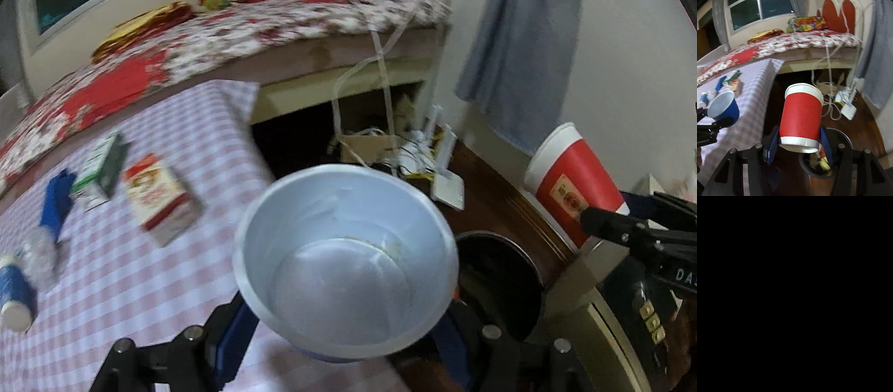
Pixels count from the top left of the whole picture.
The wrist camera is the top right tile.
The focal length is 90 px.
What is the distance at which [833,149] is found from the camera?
2.54 inches

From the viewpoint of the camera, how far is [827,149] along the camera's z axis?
7.1 centimetres

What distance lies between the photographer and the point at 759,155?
62 millimetres

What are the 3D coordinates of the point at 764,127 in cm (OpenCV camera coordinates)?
(-21.7, 20.9, 61.2)

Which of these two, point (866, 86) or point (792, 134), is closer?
point (792, 134)

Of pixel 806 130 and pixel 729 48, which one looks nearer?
pixel 806 130

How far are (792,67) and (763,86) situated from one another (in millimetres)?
385

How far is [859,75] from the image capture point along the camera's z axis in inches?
19.01

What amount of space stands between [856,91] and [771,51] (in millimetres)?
854

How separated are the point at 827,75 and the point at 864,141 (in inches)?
29.14

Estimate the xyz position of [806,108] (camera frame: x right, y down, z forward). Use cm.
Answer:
(1.3, 1.2, 10.7)

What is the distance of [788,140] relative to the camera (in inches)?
3.47

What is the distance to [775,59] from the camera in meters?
0.610

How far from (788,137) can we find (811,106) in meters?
0.044

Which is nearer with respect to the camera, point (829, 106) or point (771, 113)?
point (771, 113)

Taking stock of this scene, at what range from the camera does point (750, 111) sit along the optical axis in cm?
28.1

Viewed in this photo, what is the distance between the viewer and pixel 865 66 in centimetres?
41.6
